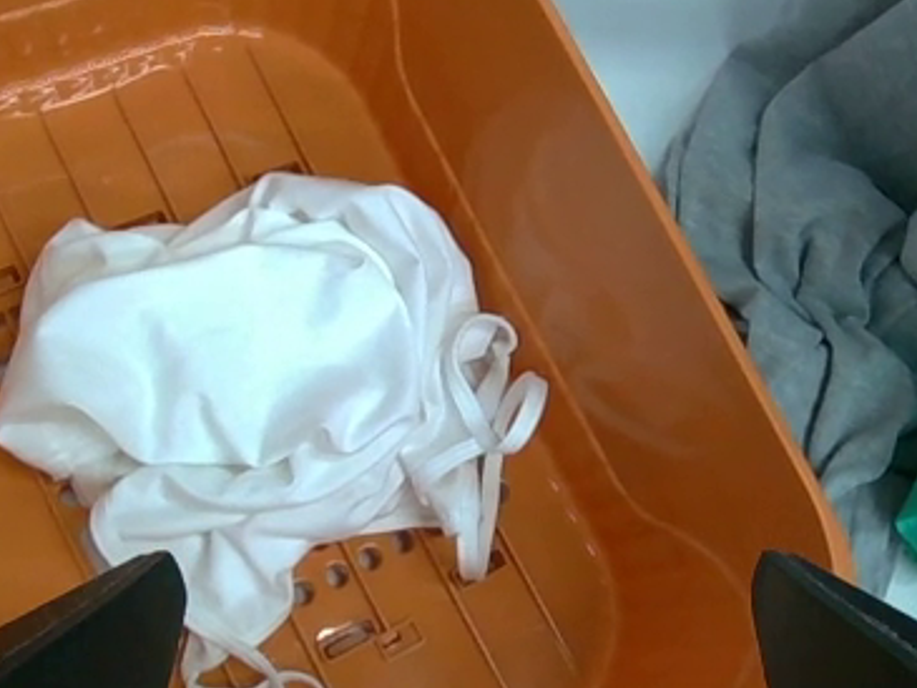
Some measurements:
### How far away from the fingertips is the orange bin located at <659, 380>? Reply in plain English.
The distance from the fingertips to the orange bin located at <659, 380> is 8.5 in.

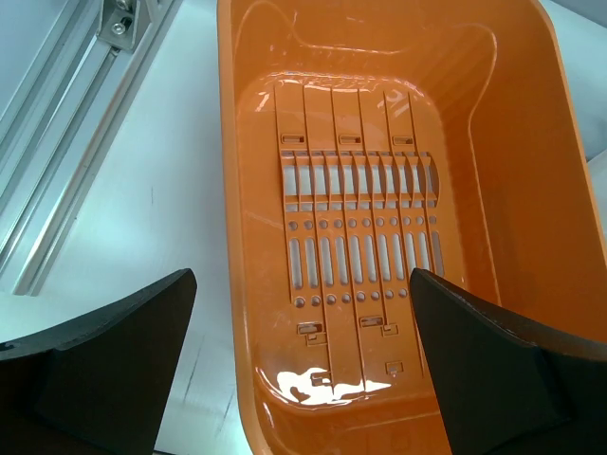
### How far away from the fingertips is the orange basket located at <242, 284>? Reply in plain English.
The distance from the fingertips to the orange basket located at <242, 284> is 2.6 in.

